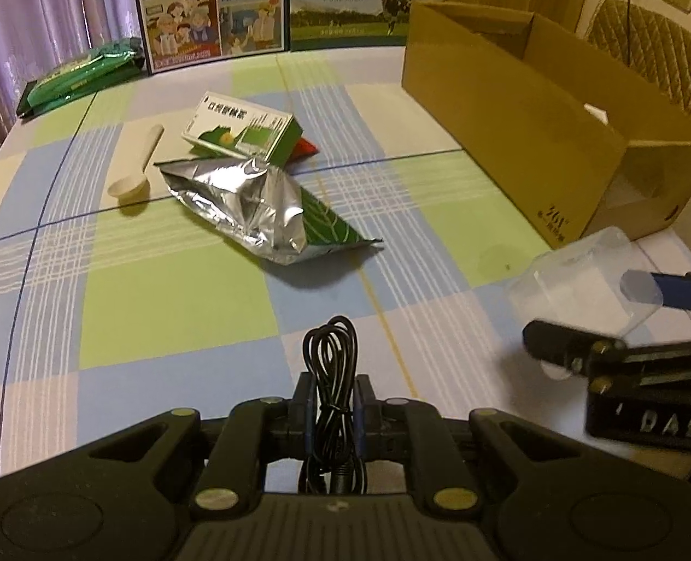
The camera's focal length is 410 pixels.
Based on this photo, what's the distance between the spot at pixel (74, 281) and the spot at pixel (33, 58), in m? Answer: Somewhere around 1.46 m.
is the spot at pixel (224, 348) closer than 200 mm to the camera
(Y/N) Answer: N
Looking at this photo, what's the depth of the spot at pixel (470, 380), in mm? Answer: It's roughly 253 mm from the lens.
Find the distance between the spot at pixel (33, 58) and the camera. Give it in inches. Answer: 40 in, roughly.
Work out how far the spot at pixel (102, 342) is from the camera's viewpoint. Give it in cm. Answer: Close to 25 cm.
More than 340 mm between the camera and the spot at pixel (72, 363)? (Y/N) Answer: N
